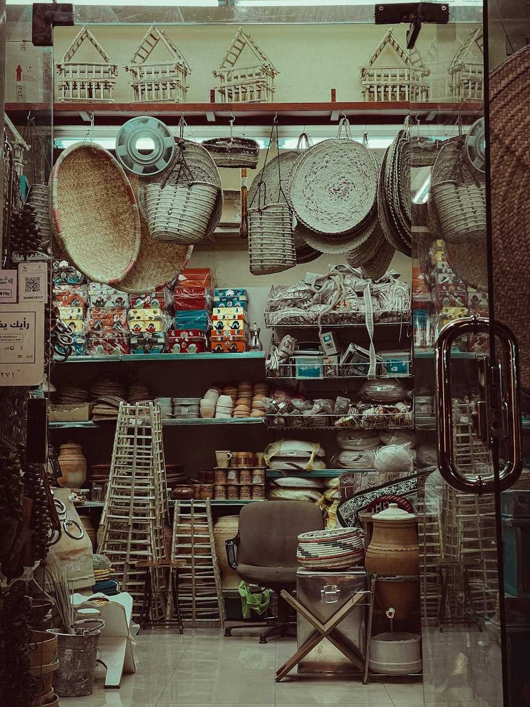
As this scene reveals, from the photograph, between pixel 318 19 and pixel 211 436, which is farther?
pixel 211 436

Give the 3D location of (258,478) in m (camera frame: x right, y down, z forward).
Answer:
(-0.06, 1.13, 6.82)

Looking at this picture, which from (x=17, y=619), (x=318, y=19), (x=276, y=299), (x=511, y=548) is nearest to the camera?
(x=511, y=548)

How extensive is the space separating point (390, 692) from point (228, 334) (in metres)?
3.52

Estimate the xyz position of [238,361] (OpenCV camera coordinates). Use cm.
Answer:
(-27, 8, 755)

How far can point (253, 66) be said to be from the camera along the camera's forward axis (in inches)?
199

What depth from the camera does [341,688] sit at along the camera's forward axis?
4.52m

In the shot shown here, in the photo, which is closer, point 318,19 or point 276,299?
point 318,19

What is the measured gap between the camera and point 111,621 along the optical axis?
4.82 meters

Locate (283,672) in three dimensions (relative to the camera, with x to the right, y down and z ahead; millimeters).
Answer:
(115, 1995, 4707)

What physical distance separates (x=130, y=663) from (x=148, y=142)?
330cm

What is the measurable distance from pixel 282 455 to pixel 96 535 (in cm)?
188

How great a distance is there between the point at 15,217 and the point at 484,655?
1.73 m

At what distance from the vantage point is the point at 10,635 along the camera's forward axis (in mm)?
2104

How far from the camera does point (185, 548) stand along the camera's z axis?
6844 mm

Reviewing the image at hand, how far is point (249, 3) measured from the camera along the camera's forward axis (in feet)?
9.36

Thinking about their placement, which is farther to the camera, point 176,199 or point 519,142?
point 176,199

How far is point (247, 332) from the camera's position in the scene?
23.8 ft

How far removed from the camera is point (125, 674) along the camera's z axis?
4.86 metres

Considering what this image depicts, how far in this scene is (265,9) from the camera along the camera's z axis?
288cm

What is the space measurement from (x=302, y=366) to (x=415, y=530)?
2659mm

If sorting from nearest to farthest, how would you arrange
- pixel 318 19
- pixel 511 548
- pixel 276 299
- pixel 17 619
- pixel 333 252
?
pixel 511 548
pixel 17 619
pixel 318 19
pixel 333 252
pixel 276 299

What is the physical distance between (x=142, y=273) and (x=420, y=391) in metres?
2.31
